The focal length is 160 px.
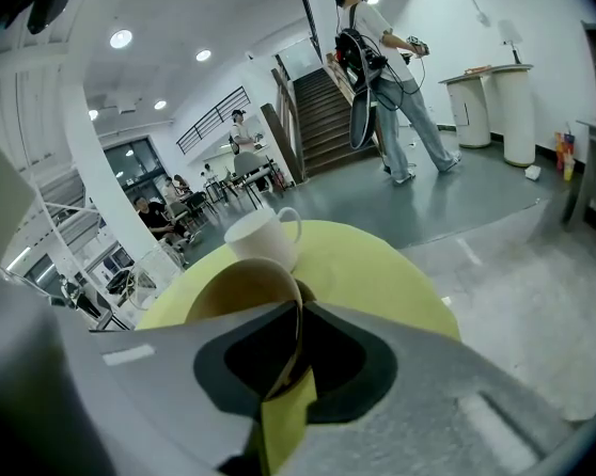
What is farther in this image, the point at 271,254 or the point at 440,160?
the point at 440,160

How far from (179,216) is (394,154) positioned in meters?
3.89

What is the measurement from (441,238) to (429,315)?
780mm

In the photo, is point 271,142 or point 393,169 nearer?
point 393,169

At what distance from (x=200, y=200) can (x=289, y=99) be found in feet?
10.86

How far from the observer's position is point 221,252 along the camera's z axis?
421 millimetres

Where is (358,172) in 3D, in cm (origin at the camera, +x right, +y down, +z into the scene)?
(73.3, -78.9, 178.5)

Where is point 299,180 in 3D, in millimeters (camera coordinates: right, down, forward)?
(23, -879, 2385)

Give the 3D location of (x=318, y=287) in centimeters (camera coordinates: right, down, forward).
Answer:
(2.6, 6.3, 20.0)

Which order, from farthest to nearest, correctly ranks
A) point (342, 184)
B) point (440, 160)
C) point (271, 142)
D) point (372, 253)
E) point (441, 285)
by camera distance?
point (271, 142) > point (342, 184) > point (440, 160) > point (441, 285) > point (372, 253)

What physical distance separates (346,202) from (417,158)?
103.9cm

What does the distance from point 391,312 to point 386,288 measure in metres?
0.03

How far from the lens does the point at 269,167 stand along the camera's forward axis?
210.7cm

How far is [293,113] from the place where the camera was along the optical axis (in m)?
3.13

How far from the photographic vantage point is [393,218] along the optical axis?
36.43 inches

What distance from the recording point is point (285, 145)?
213.3cm

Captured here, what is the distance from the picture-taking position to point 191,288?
333 millimetres

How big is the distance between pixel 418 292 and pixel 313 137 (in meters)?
3.18

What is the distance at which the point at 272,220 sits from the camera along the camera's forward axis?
0.685ft

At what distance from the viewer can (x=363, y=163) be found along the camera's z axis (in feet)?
6.35

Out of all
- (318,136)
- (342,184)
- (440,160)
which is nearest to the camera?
(440,160)

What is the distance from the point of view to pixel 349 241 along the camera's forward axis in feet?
0.80

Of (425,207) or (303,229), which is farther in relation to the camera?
(425,207)
